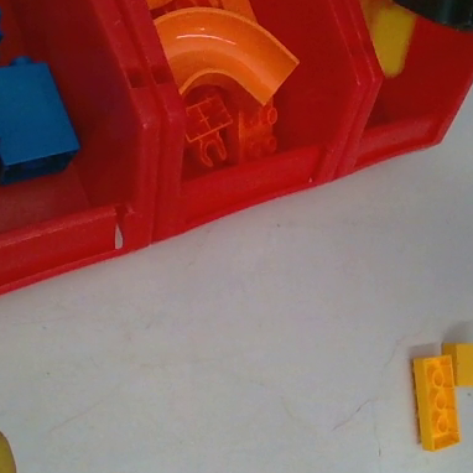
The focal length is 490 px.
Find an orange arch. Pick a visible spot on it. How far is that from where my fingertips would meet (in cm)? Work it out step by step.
Where the fingertips would meet: at (255, 454), depth ≈ 9.4 cm
Orange arch: at (214, 47), depth ≈ 23.1 cm
Forward = object depth − fingertip depth = 23.1 − 9.4 = 13.7 cm
Right of the fingertips ≈ -1.7 cm
Down from the fingertips ≈ -14.2 cm
Distance = √(forward² + right² + down²) = √(13.7² + (-1.7)² + (-14.2)²) = 19.8 cm
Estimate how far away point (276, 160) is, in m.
0.250
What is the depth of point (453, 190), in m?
0.409
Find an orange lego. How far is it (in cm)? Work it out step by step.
Pixel: (435, 384)
Opposite edges: (431, 358), (441, 449)
Apparent size = √((441 − 431)² + (449 − 358)²) = 92 px
Actual size ≈ 6.4 cm
Depth = focal length × actual size / apparent size = 490 × 6.4 / 92 = 34.1 cm
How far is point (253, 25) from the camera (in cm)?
23.6
